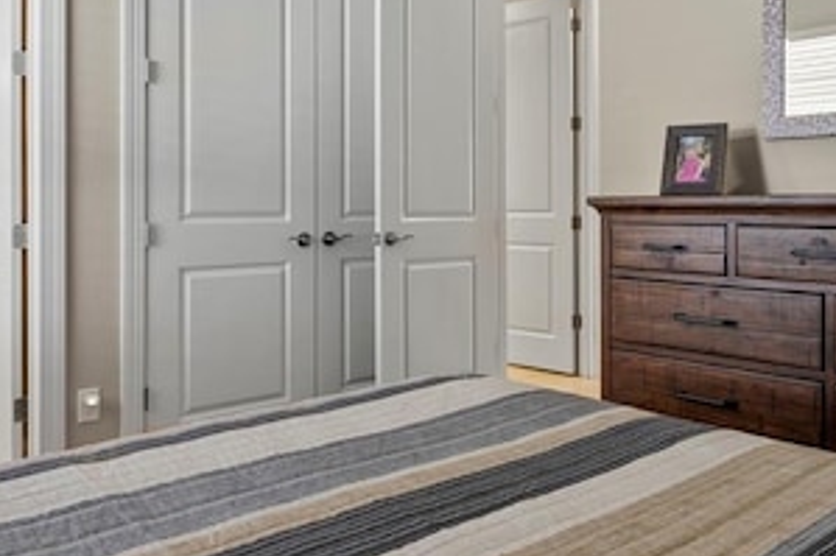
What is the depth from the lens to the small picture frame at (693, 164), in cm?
270.1
